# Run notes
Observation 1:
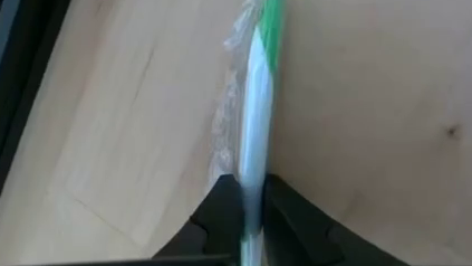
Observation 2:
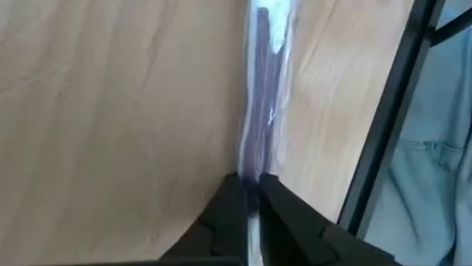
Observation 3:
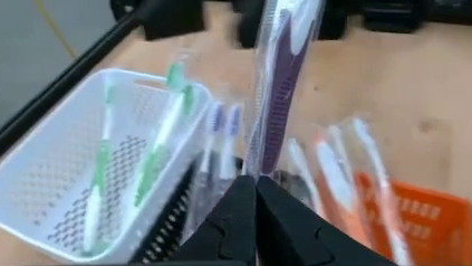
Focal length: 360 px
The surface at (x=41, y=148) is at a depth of 336 mm.
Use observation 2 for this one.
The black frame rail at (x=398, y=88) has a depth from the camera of 140 mm.
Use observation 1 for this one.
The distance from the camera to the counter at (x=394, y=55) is 80 mm.
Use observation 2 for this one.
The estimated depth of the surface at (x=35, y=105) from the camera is 75 mm.
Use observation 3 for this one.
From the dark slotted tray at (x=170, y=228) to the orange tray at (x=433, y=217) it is 210 mm.
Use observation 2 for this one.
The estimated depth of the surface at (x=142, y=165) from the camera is 92 mm.
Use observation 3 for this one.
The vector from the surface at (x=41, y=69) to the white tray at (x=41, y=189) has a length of 2024 mm.
